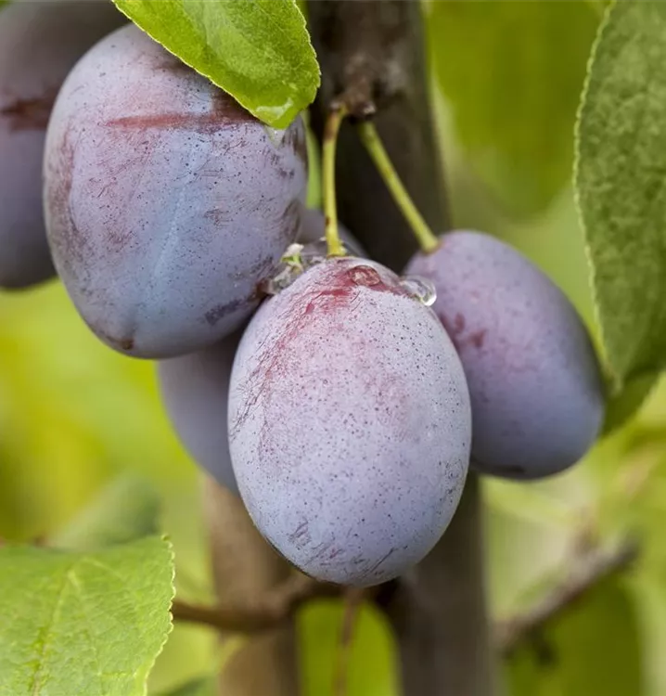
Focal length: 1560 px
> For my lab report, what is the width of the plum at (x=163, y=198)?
3.8 centimeters
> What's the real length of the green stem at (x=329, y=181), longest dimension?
2.1 centimeters
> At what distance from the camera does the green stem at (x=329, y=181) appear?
23.3 centimeters
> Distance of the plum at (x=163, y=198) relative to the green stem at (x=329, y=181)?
2.6 centimeters
